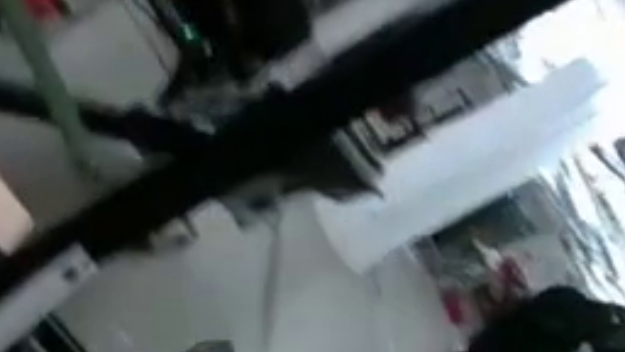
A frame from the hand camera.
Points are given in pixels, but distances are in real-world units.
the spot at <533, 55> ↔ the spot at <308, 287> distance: 7.8ft
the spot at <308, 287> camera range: 16.3ft
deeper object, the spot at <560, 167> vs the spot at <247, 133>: the spot at <560, 167>
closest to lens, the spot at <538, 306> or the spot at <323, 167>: the spot at <538, 306>
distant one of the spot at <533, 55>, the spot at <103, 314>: the spot at <533, 55>
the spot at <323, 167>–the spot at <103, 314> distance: 2.9ft
